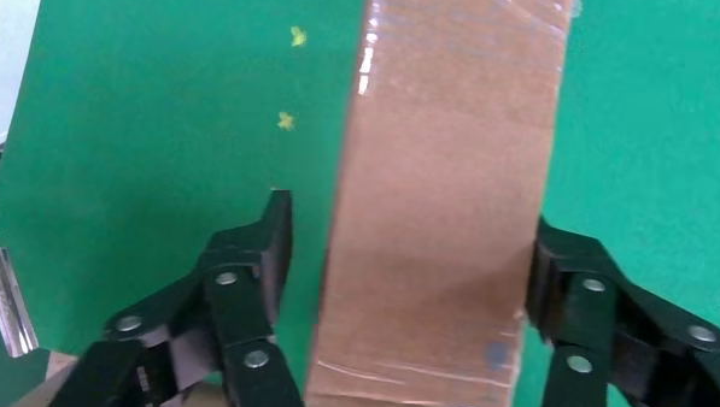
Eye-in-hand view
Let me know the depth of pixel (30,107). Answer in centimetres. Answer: The camera is 35.4 cm from pixel (30,107).
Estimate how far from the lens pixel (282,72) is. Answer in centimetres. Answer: It's roughly 34.5 cm from the lens.
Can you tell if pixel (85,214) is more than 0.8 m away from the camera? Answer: Nope.
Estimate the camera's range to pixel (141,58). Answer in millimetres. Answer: Approximately 348 mm.
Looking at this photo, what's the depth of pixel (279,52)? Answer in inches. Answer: Somewhere near 13.6 in.
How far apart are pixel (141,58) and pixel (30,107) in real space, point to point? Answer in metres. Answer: roughly 0.083 m
